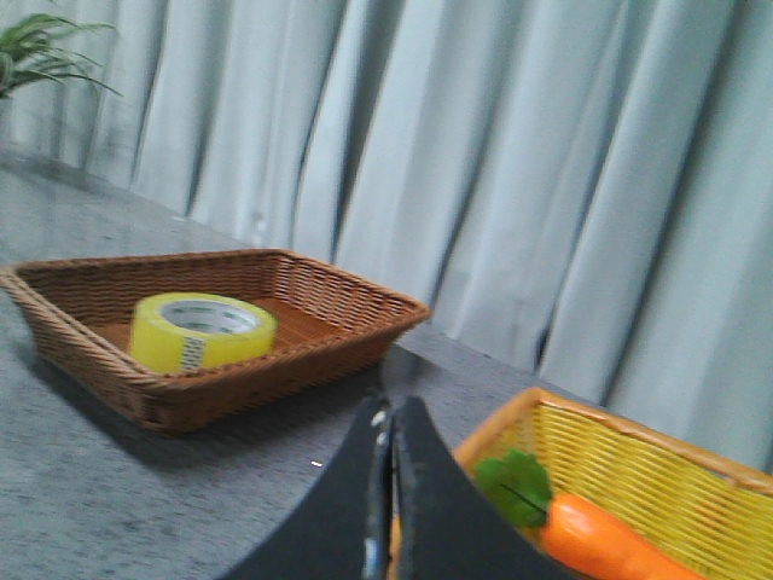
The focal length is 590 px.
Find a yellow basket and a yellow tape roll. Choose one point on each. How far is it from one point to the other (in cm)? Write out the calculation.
Yellow basket: pixel (702, 506), depth ≈ 41.7 cm
Yellow tape roll: pixel (184, 331), depth ≈ 43.9 cm
Offset in the image plane ≈ 38.9 cm
Depth offset = 43.9 − 41.7 = 2.2 cm
Distance = √(offset in the image plane² + depth offset²) = √(38.9² + 2.2²) = 39.0 cm
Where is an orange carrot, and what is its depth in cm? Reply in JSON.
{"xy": [583, 537], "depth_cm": 35.7}
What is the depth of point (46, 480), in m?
0.354
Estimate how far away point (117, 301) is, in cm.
56.0
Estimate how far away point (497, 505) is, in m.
0.374
